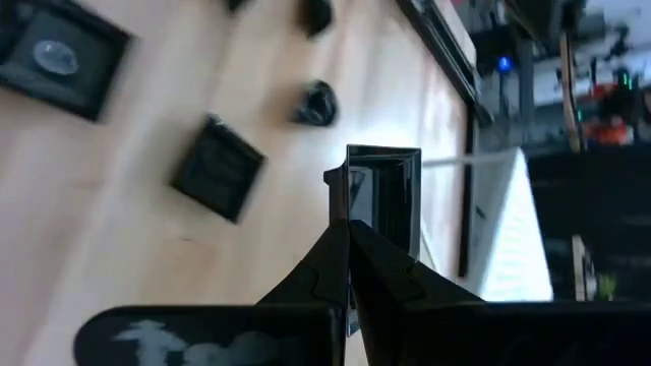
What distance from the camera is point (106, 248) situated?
0.198m

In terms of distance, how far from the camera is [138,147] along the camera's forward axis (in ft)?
0.708

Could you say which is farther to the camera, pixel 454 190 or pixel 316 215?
pixel 454 190

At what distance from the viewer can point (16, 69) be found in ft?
0.542

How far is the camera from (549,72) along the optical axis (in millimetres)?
3270

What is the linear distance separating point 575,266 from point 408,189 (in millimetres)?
3128

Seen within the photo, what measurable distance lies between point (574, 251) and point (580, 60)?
6.213 ft

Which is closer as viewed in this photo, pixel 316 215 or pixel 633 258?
pixel 316 215

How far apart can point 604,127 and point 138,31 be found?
4.249 m

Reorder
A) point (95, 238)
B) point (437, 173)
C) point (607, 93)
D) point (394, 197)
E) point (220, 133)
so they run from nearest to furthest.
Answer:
point (394, 197)
point (95, 238)
point (220, 133)
point (437, 173)
point (607, 93)

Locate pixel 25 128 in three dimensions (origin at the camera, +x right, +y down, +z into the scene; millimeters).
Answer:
(-159, -29, 174)

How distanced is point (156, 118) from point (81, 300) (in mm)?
120

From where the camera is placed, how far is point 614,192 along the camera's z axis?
11.343 feet

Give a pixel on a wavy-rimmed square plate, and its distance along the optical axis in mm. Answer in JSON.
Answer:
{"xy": [383, 193], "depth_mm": 141}

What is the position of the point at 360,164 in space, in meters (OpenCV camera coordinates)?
(0.015, -0.008, 0.137)

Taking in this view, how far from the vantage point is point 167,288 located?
0.222 m

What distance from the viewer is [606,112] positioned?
3217mm

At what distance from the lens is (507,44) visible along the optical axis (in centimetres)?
338.1
